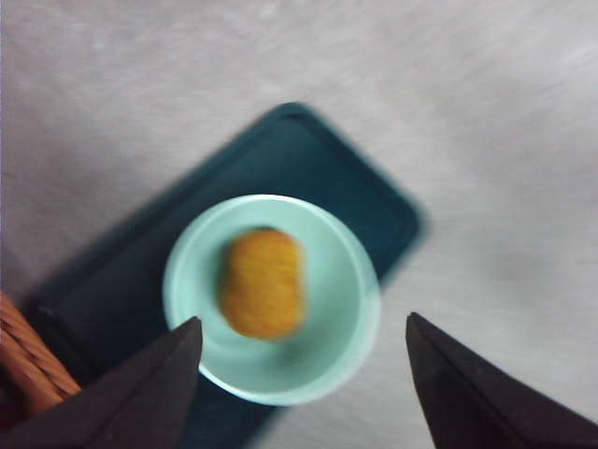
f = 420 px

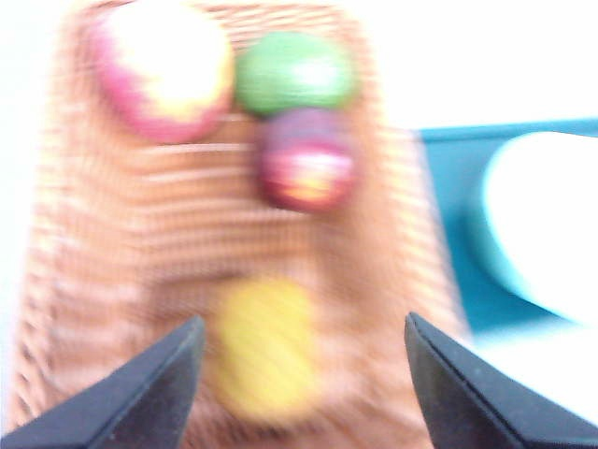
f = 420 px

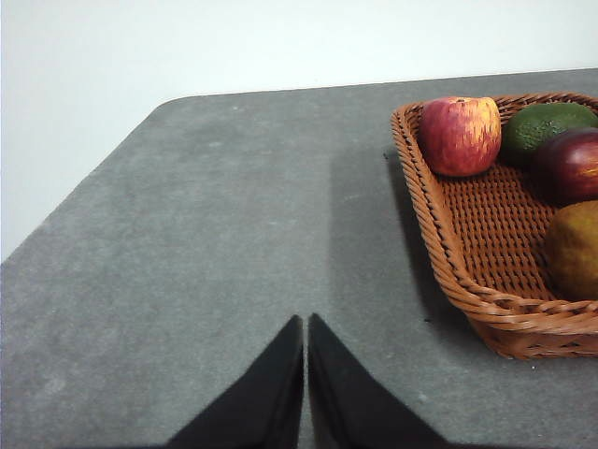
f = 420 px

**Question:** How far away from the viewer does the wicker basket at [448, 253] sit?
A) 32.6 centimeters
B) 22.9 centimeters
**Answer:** B) 22.9 centimeters

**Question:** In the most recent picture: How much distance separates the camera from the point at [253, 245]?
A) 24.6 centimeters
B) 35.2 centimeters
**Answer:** B) 35.2 centimeters

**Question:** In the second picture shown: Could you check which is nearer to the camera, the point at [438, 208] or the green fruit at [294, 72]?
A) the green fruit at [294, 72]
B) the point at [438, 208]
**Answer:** A) the green fruit at [294, 72]

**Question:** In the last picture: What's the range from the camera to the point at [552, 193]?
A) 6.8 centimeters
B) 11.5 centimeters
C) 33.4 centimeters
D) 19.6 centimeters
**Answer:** C) 33.4 centimeters

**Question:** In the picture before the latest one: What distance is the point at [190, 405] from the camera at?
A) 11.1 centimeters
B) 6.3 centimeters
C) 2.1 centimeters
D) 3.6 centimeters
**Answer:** A) 11.1 centimeters

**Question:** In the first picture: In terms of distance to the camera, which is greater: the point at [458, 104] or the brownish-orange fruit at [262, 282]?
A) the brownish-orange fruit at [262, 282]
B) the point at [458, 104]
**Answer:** B) the point at [458, 104]

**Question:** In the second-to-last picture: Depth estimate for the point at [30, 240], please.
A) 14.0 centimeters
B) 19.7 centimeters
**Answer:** B) 19.7 centimeters

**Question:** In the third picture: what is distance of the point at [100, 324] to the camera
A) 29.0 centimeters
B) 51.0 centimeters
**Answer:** A) 29.0 centimeters

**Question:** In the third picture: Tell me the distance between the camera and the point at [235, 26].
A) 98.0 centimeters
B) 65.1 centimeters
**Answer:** B) 65.1 centimeters

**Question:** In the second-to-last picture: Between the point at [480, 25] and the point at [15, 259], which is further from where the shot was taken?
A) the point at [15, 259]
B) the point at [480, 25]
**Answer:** B) the point at [480, 25]

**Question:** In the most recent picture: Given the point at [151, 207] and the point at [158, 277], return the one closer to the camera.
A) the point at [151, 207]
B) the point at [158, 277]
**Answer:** B) the point at [158, 277]

